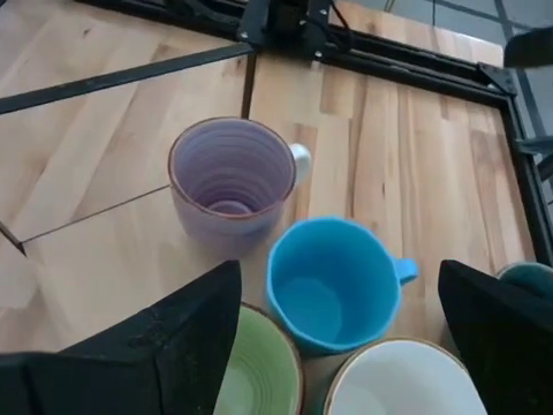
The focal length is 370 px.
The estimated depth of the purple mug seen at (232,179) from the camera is 0.332 m.
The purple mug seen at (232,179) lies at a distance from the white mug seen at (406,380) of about 0.210 m.
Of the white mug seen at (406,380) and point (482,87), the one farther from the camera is point (482,87).
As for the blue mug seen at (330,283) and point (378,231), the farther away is point (378,231).
